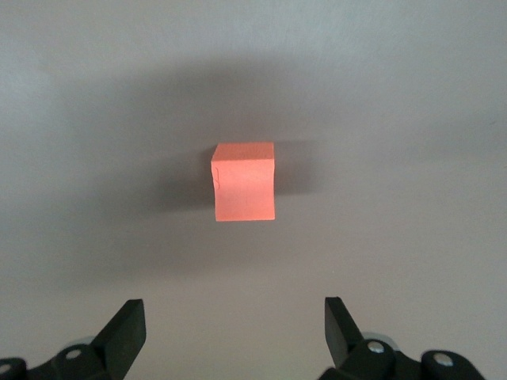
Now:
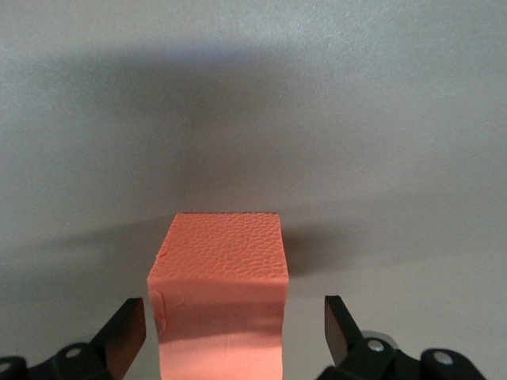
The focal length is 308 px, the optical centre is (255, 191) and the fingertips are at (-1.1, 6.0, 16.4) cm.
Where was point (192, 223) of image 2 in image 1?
[227, 146]
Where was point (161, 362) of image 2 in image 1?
[216, 209]
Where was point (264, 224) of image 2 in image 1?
[265, 143]
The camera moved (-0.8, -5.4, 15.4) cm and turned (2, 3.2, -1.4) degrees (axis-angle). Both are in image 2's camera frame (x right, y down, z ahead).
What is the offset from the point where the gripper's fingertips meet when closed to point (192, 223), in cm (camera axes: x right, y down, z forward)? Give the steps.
Match in image 1: (227, 146)
Lens distortion: small
Corrected for the turn = (227, 146) rotated by (-2, -3.2, 1.4) degrees = (211, 156)
Shift in y = 156 - 223 = -67 px
Pixels from centre = 156 - 191 = -35 px
Depth = (focal length * move down - pixels from centre * move ahead) / shift = (308 * (-5.4) - (-35) * 15.4) / (-67) = (-1663.2 - (-539)) / (-67) = -1124.2 / (-67) = 16.8 cm
Right of the camera = (x - centre x) * depth / focal length = (192 - 255) * 16.8 / 308 = -3.4 cm
Down from the camera = (y - centre y) * depth / focal length = (223 - 191) * 16.8 / 308 = 1.7 cm
From the fingertips = (right, down, depth) - fingertips = (-3.4, 1.7, 16.8) - (-1.1, 6.0, 16.4) = (-2.3, -4.3, 0.4) cm
Between the fingers? no
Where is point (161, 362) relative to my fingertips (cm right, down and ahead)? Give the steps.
Match in image 1: (216, 209)
Lens distortion: small
Corrected for the turn = (216, 209) rotated by (-2, -3.2, 1.4) degrees = (198, 219)
Shift in y = 219 - 362 = -143 px
Pixels from centre = 219 - 191 = 28 px
Depth = (focal length * move down - pixels from centre * move ahead) / shift = (308 * (-5.4) - 28 * 15.4) / (-143) = (-1663.2 - 431.2) / (-143) = -2094.4 / (-143) = 14.6 cm
Right of the camera = (x - centre x) * depth / focal length = (161 - 255) * 14.6 / 308 = -4.5 cm
Down from the camera = (y - centre y) * depth / focal length = (362 - 191) * 14.6 / 308 = 8.1 cm
From the fingertips = (right, down, depth) - fingertips = (-4.5, 8.1, 14.6) - (-1.1, 6.0, 16.4) = (-3.4, 2.1, -1.8) cm
Between the fingers? no
